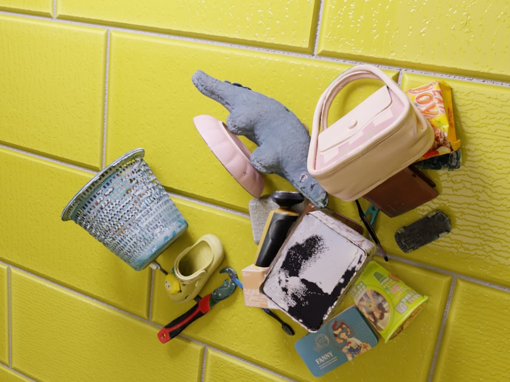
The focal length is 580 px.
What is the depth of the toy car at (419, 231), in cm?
101.8
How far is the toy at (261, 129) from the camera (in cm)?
105.6
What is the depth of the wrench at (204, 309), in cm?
129.7
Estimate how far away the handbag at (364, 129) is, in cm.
96.1
